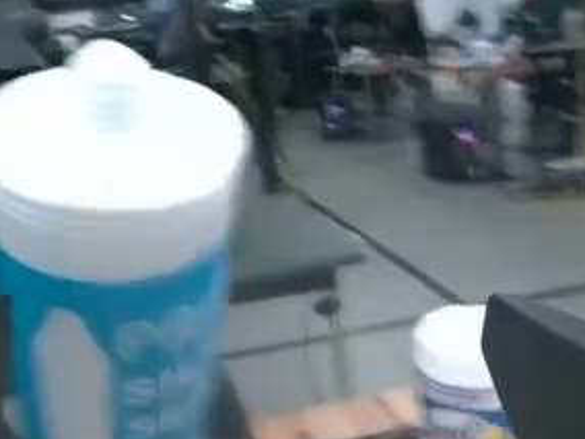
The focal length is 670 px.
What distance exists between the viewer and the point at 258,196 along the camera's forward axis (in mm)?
1423

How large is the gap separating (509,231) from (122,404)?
3.960m

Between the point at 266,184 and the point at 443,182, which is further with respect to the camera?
the point at 443,182

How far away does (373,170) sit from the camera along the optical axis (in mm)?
5385

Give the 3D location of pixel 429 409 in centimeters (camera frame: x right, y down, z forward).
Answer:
(11.7, 16.6, 61.2)

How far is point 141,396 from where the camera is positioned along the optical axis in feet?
0.411

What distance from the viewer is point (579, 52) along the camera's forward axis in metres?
4.340

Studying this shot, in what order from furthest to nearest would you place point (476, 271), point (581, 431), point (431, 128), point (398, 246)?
point (431, 128), point (398, 246), point (476, 271), point (581, 431)

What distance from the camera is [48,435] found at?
134mm

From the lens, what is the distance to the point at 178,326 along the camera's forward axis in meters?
0.120

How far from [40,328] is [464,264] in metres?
3.520

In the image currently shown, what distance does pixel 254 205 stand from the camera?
1358 millimetres

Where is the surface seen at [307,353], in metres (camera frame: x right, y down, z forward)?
(0.052, 0.545, 2.774)

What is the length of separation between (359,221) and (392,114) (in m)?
1.743

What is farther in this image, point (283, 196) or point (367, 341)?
point (367, 341)

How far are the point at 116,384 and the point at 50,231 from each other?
0.113 ft

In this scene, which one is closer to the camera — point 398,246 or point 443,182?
point 398,246

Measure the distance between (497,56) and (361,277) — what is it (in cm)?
208.3

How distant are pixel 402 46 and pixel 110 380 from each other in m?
5.759

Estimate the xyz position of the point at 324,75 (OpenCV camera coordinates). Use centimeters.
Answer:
(25.0, -122.9, 577.1)

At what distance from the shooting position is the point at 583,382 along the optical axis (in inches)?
3.58

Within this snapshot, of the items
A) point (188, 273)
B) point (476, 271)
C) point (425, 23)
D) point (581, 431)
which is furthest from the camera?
point (425, 23)

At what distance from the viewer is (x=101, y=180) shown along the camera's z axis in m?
0.105
